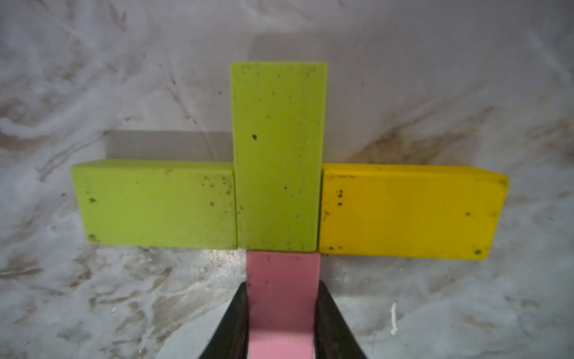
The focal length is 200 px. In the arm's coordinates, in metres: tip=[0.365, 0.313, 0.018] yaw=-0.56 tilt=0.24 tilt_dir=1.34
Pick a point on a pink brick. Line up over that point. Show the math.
Pink brick: pixel (281, 310)
Where the gripper would land: (284, 292)
Error right in the picture: about 0.000 m
Error up in the picture: about 0.004 m
Picture right, in the arm's axes = (cos(yaw), sin(yaw)) = (cos(-0.56), sin(-0.56)) = (0.847, -0.531)
Picture up, in the arm's axes = (-sin(yaw), cos(yaw)) = (0.531, 0.847)
Move = error right * picture right + error up * picture up = 0.000 * (0.847, -0.531) + 0.004 * (0.531, 0.847) = (0.002, 0.003) m
Target = tip + move = (0.365, 0.313) + (0.002, 0.003) = (0.367, 0.316) m
Length of the move = sqrt(0.002^2 + 0.003^2) = 0.004 m
Already lined up (within 0.02 m)? 0.004 < 0.02, so yes
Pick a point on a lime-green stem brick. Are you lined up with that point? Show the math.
Lime-green stem brick: pixel (277, 155)
Where the gripper would land: (284, 292)
Error right in the picture: about -0.001 m
Error up in the picture: about 0.062 m
Picture right, in the arm's axes = (cos(yaw), sin(yaw)) = (cos(-0.56), sin(-0.56)) = (0.847, -0.531)
Picture up, in the arm's axes = (-sin(yaw), cos(yaw)) = (0.531, 0.847)
Move = error right * picture right + error up * picture up = -0.001 * (0.847, -0.531) + 0.062 * (0.531, 0.847) = (0.032, 0.053) m
Target = tip + move = (0.365, 0.313) + (0.032, 0.053) = (0.397, 0.366) m
Length of the move = sqrt(0.032^2 + 0.053^2) = 0.062 m
Lined up (within 0.02 m)? 0.062 >= 0.02, so no
